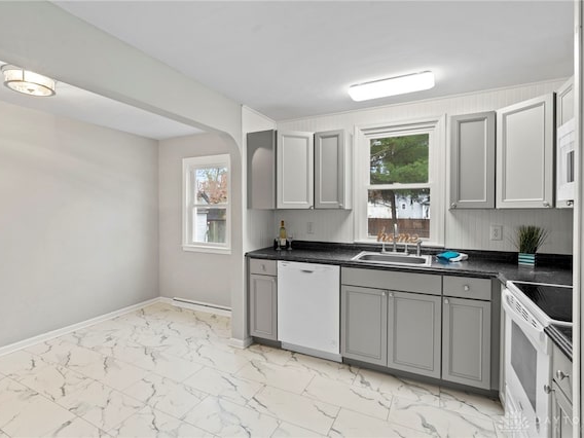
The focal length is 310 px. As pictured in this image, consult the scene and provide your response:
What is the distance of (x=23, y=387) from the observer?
236 cm

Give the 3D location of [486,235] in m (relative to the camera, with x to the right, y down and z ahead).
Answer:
(1.75, 0.15, 2.81)

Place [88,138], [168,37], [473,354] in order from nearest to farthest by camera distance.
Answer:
[168,37], [473,354], [88,138]

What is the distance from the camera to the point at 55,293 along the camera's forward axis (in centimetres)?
335

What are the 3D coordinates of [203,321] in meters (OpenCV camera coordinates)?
(-1.13, 1.29, 3.85)

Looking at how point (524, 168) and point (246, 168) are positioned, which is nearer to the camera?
point (524, 168)

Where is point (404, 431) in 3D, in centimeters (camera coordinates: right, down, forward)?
(70, 133, 194)

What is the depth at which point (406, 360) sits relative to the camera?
8.13 ft

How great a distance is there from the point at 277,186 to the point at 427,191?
58.8 inches

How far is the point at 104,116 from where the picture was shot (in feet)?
11.2

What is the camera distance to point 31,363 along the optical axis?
2.73 m

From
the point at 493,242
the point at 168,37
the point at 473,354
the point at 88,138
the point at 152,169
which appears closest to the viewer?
the point at 168,37

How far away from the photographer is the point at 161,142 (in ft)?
15.0

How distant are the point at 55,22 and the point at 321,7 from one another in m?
1.39

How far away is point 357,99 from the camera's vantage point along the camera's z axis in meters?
2.75

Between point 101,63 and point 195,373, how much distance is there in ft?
7.88

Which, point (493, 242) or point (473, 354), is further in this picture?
point (493, 242)

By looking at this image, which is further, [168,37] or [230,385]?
[230,385]

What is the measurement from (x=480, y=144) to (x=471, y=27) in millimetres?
1033

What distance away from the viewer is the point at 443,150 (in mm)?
2929

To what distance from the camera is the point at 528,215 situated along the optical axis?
2.66m

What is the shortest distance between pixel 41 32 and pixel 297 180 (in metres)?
2.20

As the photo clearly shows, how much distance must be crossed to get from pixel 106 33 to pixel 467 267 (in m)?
2.93
